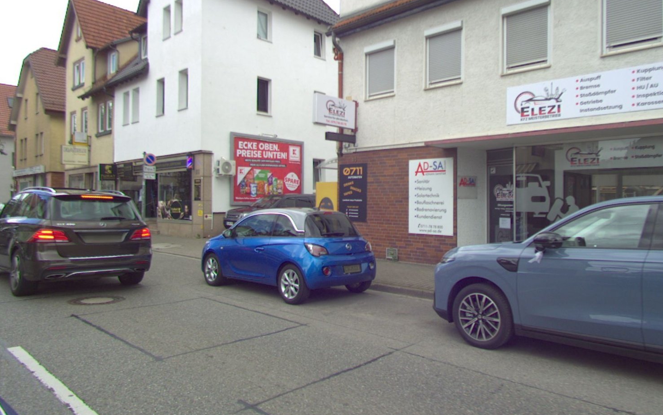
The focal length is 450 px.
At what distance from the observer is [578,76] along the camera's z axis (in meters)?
7.91

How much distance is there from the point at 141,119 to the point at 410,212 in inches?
596

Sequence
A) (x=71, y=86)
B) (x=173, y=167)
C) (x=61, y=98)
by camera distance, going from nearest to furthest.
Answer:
(x=173, y=167)
(x=71, y=86)
(x=61, y=98)

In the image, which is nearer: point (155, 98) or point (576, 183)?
point (576, 183)

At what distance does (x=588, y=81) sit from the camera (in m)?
7.78

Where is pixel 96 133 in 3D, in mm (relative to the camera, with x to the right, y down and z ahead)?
(-12816, -3982, 25331)

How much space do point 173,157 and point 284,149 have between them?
4.54 m

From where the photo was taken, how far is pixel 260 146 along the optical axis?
18921 mm

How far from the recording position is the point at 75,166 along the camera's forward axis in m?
27.7

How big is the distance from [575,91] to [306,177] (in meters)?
14.1

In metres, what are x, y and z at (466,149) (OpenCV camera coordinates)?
(3.02, -1.25, 9.86)

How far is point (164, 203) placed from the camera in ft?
61.4

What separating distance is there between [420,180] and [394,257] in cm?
187

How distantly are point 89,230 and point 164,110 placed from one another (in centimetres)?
1382

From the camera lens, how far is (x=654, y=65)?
23.1ft

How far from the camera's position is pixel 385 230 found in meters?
11.1

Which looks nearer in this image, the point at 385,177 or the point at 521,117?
the point at 521,117

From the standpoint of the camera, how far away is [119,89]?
22.6 m

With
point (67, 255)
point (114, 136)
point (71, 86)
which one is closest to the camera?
point (67, 255)

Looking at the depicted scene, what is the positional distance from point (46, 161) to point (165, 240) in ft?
97.1

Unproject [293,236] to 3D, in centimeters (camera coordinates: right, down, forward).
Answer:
(-58, 44, 714)

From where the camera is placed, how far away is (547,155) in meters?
11.8

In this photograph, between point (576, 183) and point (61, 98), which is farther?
point (61, 98)
